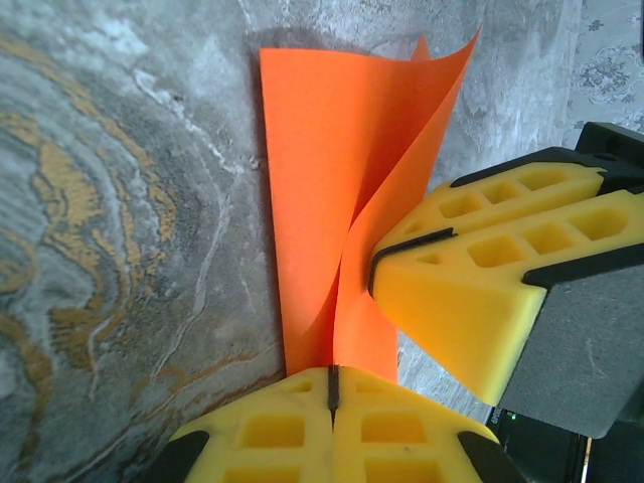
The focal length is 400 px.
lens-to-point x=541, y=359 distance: 9 cm
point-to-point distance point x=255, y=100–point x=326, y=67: 2 cm
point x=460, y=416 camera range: 7 cm
